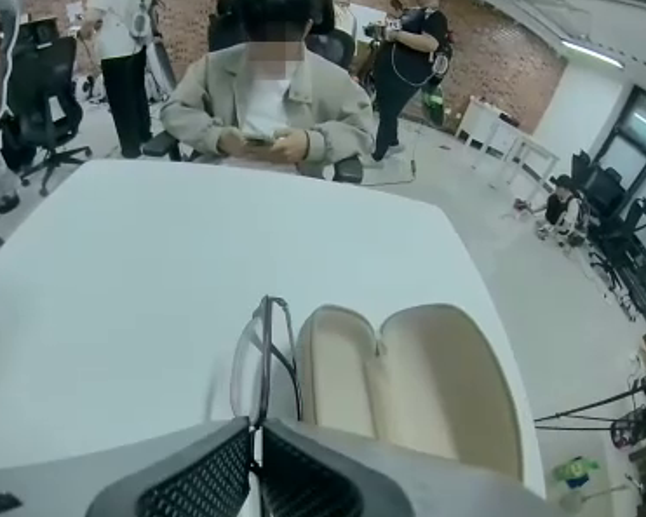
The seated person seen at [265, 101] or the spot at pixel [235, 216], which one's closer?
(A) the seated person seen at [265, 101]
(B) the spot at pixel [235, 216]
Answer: (B) the spot at pixel [235, 216]
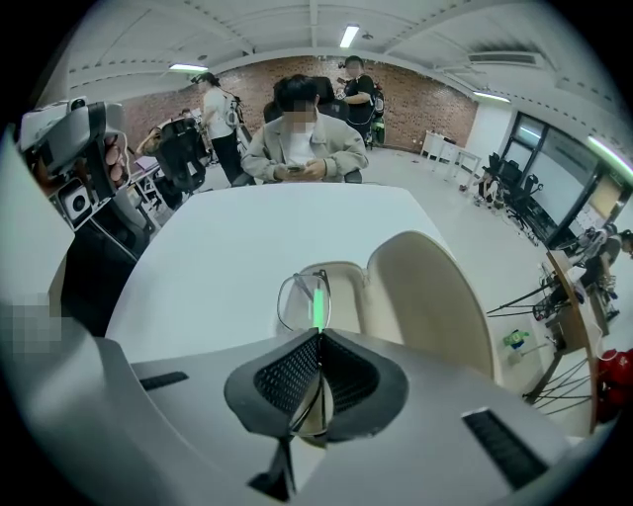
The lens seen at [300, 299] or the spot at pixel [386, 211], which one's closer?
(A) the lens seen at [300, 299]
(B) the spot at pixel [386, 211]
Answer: (A) the lens seen at [300, 299]
